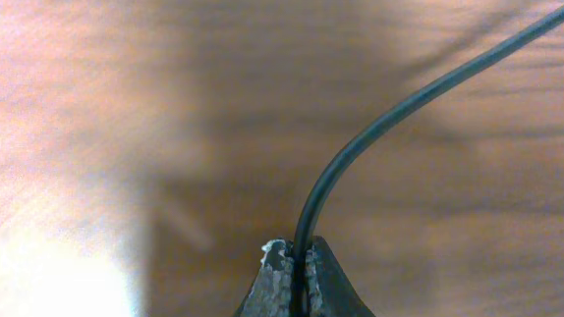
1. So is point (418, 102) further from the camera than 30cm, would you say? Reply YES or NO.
NO.
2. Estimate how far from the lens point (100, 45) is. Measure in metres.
0.099m.
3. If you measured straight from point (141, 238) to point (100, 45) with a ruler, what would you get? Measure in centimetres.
6.1cm.
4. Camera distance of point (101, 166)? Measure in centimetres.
9.6cm.
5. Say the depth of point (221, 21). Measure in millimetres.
106mm.
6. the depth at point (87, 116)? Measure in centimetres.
9.6cm.
